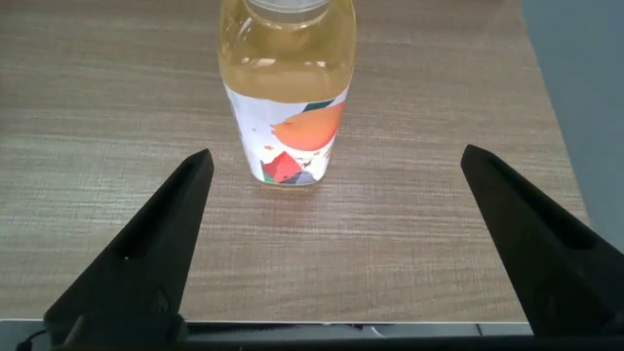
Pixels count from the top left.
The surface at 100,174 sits 25.6 cm from the camera.
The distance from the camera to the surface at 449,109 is 30.1 cm.
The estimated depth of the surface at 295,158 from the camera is 20.9 cm.
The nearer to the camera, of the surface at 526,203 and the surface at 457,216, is the surface at 526,203.
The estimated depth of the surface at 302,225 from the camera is 25.2 cm.
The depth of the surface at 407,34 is 33.1 cm.
